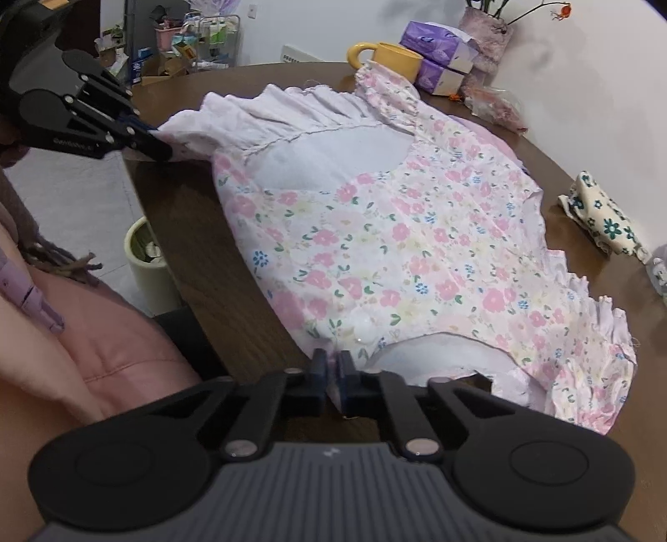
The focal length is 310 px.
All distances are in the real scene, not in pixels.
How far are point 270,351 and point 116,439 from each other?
0.126 meters

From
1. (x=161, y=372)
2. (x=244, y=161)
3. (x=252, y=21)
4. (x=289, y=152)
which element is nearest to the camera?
(x=161, y=372)

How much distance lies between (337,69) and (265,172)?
42.0 centimetres

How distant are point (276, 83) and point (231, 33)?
4.781 feet

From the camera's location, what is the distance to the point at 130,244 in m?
0.716

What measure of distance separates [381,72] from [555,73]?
0.517 metres

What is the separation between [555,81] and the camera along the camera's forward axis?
47.8 cm

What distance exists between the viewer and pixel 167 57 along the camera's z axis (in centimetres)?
136.8

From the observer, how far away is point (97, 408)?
124mm

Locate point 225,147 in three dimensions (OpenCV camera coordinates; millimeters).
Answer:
(-92, -115, 237)

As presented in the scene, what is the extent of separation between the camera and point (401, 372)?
179 mm

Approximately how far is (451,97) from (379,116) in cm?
34.2

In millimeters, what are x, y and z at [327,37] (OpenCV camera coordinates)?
(-21, -946, 927)

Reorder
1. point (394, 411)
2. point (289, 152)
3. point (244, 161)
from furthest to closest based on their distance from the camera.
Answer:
point (289, 152) → point (244, 161) → point (394, 411)

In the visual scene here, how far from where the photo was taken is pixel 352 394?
92 millimetres

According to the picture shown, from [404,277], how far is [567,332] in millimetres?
166

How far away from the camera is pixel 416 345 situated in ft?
0.634

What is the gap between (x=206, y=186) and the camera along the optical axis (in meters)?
0.240

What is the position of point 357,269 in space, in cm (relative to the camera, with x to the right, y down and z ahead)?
(1.7, -1.0, 22.0)

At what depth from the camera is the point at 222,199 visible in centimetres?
20.9

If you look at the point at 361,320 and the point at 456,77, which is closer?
the point at 361,320

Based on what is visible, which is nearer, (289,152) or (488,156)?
(289,152)

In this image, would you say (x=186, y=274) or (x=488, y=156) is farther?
(x=488, y=156)
